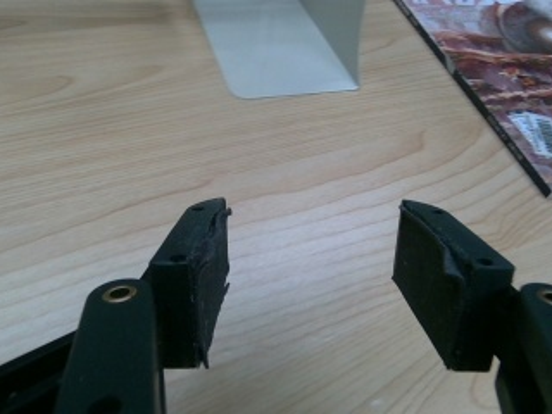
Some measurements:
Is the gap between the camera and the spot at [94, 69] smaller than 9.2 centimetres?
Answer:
Nope.
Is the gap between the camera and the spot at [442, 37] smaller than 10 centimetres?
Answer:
Nope.
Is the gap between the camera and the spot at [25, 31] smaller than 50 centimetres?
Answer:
Yep.
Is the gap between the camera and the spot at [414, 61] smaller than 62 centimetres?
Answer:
Yep.
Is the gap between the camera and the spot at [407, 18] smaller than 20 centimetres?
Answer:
Nope.
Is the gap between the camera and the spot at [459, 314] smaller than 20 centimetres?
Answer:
Yep.
